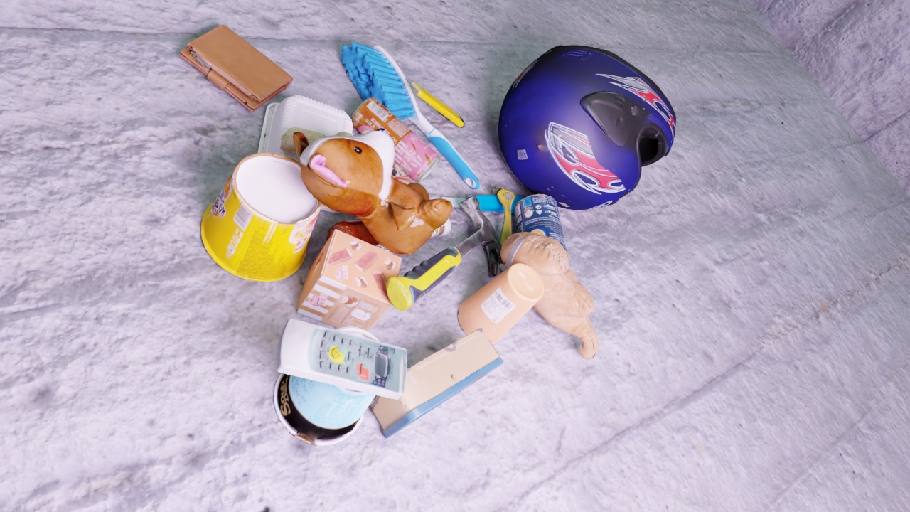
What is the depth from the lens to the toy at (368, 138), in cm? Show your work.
Edge pixels: (282, 140), (394, 155)
Real span parallel to the image plane: about 15.2 cm
Span in the image = sqrt((394 - 282)^2 + (155 - 140)^2) = 113 px
Focal length: about 650 px
Distance = focal length * real span / span in the image = 650 * 15.2 / 113 = 87.4 cm
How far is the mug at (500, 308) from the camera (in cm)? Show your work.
Edge pixels: (466, 334), (532, 269)
Real span parallel to the image plane: about 13.1 cm
Span in the image = sqrt((532 - 466)^2 + (334 - 269)^2) = 93 px
Distance = focal length * real span / span in the image = 650 * 13.1 / 93 = 91.6 cm
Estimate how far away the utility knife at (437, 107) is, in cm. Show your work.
Edge pixels: (410, 84), (464, 125)
Real span parallel to the image plane: about 11.5 cm
Span in the image = sqrt((464 - 410)^2 + (125 - 84)^2) = 68 px
Distance = focal length * real span / span in the image = 650 * 11.5 / 68 = 109.9 cm
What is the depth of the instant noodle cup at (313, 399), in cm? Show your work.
Edge pixels: (338, 328), (338, 442)
Real span parallel to the image plane: about 12.8 cm
Span in the image = 442 - 328 = 114 px
Distance = focal length * real span / span in the image = 650 * 12.8 / 114 = 73.0 cm
